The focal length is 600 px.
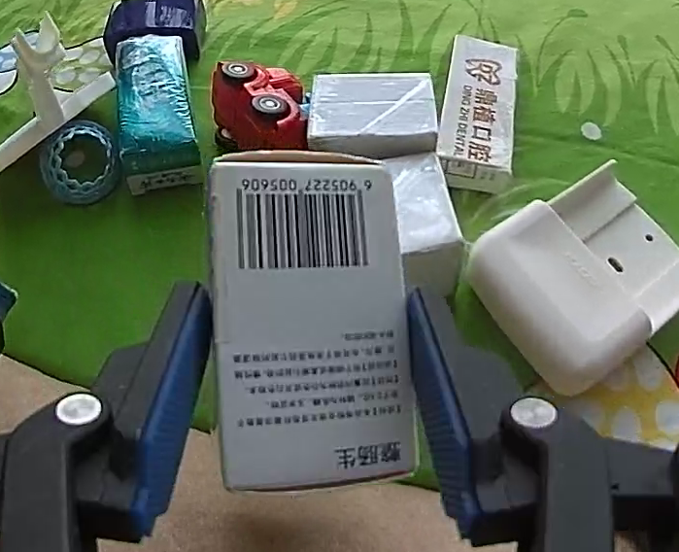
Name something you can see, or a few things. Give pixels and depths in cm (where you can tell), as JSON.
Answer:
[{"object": "tall grey-white box", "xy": [309, 314], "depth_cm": 11.7}, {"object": "white plastic holder", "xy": [582, 290], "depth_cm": 18.0}, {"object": "green cartoon cloth", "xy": [592, 22], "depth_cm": 29.0}, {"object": "red toy car", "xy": [256, 110], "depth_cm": 20.8}, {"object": "dark blue box", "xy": [154, 17], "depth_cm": 26.1}, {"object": "blue net ring", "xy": [79, 163]}]

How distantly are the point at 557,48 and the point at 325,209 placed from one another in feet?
0.709

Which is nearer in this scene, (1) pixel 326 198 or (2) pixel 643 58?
(1) pixel 326 198

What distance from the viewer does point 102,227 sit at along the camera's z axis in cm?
22.6

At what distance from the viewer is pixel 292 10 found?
0.985ft

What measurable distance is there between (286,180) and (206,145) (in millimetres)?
141

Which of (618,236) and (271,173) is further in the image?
(618,236)

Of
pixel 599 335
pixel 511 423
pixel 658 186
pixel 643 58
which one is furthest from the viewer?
pixel 643 58

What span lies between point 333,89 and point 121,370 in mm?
144

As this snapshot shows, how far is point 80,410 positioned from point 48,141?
0.568 ft

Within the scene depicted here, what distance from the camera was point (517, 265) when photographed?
186mm

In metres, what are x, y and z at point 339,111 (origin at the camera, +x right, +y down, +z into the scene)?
(0.000, -0.057, 0.202)

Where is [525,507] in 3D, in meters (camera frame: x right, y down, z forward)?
(0.025, 0.033, 0.076)

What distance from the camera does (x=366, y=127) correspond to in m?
0.198

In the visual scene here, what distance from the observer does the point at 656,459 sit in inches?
3.15

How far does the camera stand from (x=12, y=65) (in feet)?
0.911

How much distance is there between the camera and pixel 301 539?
16.6cm

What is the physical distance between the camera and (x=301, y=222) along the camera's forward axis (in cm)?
11.9
